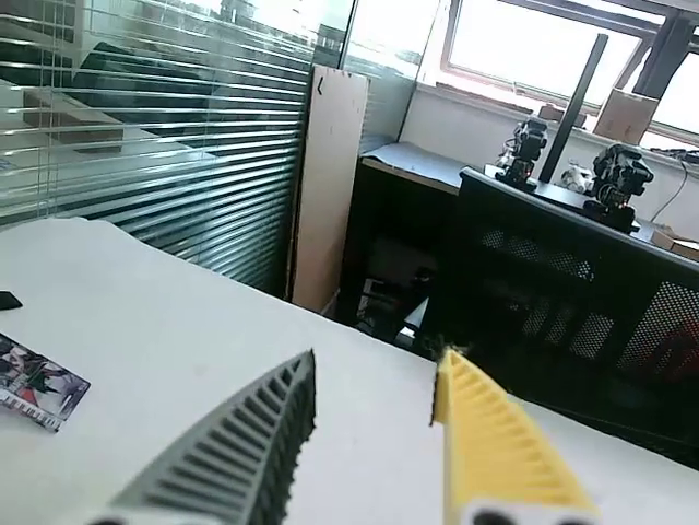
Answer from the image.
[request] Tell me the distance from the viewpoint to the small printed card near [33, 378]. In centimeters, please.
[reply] Roughly 34 cm
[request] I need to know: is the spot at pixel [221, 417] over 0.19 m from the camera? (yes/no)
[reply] No
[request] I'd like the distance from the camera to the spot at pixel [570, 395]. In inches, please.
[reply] Roughly 25 in
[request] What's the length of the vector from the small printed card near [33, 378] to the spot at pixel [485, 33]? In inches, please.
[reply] Roughly 86 in
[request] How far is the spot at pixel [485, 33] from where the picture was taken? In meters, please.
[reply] Roughly 2.07 m
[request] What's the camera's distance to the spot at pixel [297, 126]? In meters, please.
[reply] Roughly 1.05 m
